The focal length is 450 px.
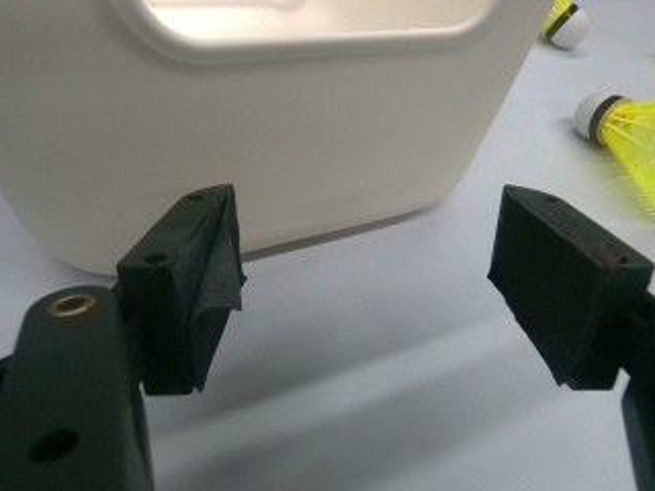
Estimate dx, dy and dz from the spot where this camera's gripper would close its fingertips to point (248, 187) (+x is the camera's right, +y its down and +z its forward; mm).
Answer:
(-33, -13, 26)

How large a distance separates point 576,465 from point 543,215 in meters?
0.091

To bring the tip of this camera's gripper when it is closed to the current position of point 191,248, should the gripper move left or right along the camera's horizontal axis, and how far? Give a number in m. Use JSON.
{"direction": "left", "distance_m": 0.034}

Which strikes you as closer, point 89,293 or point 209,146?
point 89,293

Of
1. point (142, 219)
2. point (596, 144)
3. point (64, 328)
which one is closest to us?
point (64, 328)

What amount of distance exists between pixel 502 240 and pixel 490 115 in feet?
0.236

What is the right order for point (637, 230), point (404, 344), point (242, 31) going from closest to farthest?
point (404, 344)
point (637, 230)
point (242, 31)

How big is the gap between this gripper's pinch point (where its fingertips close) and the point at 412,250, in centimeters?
7.8

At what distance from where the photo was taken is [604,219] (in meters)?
0.209

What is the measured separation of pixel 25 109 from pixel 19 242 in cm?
8.2

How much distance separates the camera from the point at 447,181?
7.06 inches

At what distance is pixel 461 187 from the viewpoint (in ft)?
0.689

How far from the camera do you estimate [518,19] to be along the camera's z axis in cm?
12.7

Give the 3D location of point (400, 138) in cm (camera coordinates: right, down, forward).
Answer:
(2.4, -3.5, 14.3)

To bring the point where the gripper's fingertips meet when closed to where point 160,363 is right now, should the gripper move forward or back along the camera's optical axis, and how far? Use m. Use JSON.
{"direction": "back", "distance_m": 0.028}

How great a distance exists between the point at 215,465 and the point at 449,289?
10.1 cm

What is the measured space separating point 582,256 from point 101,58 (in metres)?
0.099

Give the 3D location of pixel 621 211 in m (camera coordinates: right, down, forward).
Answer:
(0.147, -0.017, 0.215)

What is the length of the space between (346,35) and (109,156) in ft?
0.209

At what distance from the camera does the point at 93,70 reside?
0.091 meters

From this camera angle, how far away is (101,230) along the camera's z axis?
0.419ft

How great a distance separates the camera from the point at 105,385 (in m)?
0.058

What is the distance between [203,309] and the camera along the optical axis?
0.085 metres

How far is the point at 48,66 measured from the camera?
3.51 inches

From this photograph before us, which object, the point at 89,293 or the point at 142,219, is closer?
the point at 89,293

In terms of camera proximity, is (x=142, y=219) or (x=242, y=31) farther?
(x=242, y=31)

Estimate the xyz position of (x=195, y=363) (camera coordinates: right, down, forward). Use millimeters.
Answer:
(-24, 21, 82)
